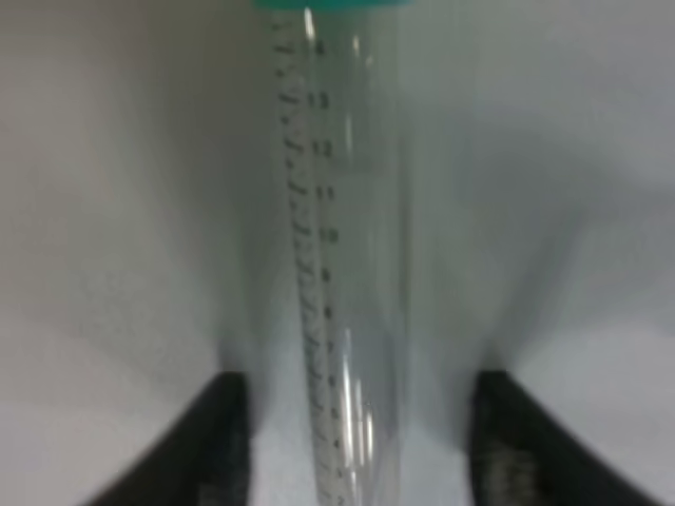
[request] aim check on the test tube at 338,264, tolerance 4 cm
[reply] Yes
